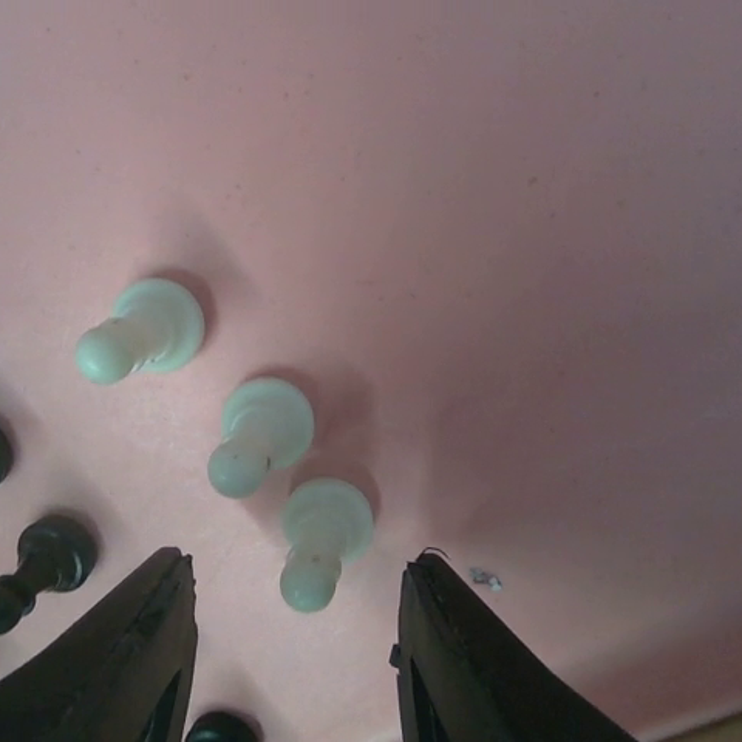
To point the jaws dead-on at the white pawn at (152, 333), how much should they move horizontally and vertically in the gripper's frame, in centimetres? The gripper should go 2.3 centimetres to the left and 3.7 centimetres up.
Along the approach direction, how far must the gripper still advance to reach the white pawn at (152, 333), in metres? Still 0.015 metres.
